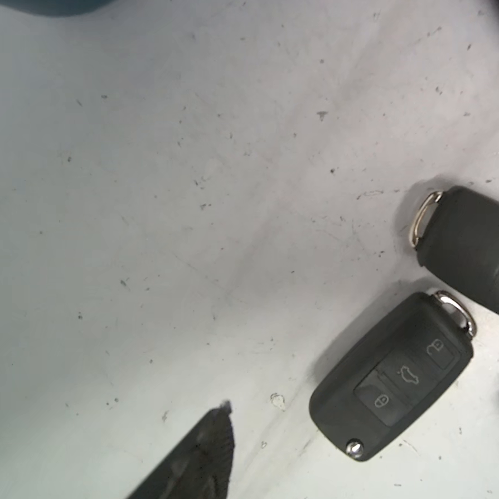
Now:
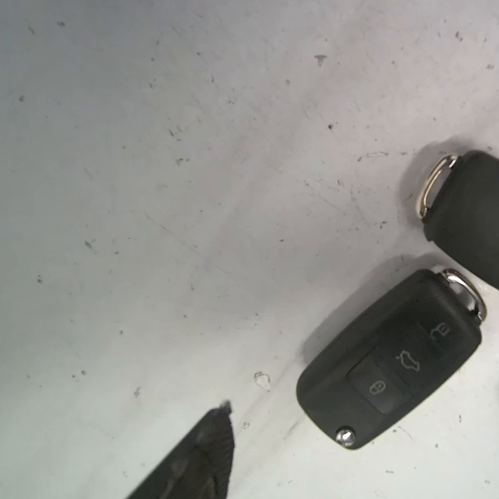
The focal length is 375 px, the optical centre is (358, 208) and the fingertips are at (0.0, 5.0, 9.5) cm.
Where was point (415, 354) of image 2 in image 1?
[414, 368]
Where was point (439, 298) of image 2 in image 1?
[433, 317]
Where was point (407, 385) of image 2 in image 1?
[408, 398]
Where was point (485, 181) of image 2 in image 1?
[467, 212]
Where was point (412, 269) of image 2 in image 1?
[409, 292]
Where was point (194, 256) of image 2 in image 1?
[215, 289]
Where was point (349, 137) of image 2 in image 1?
[349, 179]
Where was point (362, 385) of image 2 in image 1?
[368, 399]
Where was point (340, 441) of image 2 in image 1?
[350, 453]
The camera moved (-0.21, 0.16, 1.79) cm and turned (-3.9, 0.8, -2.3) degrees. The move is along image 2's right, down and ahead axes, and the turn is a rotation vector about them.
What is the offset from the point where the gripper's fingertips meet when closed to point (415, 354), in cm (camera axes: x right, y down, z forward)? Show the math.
Same point in image 1: (414, 368)
Lens distortion: small
Corrected for the turn = (414, 368) rotated by (3.9, -0.8, 2.3) degrees = (401, 340)
Shift in x = 401 - 415 = -14 px
Pixels from centre = 401 - 358 = 43 px
Depth = (focal length × move right - pixels from centre × move ahead) / shift = (375 × (-0.21) - 43 × 1.79) / (-14) = (-78.75 - 76.97) / (-14) = -155.72 / (-14) = 11.1 cm
Right of the camera ≈ 1.7 cm
Down from the camera ≈ 4.0 cm
Offset = (right, down, depth) - fingertips = (1.7, 4.0, 11.1) - (0.0, 5.0, 9.5) = (1.7, -1.0, 1.6) cm
Between the fingers? no
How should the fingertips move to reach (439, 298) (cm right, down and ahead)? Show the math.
Same point in image 1: (433, 317)
Lens distortion: small
Corrected for the turn = (433, 317) rotated by (3.9, -0.8, 2.3) degrees = (422, 292)
Shift in x = 422 - 439 = -17 px
Pixels from centre = 422 - 358 = 64 px
Depth = (focal length × move right - pixels from centre × move ahead) / shift = (375 × (-0.21) - 64 × 1.79) / (-17) = (-78.75 - 114.56) / (-17) = -193.31 / (-17) = 11.4 cm
Right of the camera = (x - centre x) × depth / focal length = (439 - 358) × 11.4 / 375 = 2.5 cm
Down from the camera = (y - centre y) × depth / focal length = (298 - 208) × 11.4 / 375 = 2.7 cm
Offset = (right, down, depth) - fingertips = (2.5, 2.7, 11.4) - (0.0, 5.0, 9.5) = (2.5, -2.3, 1.9) cm
Between the fingers? no
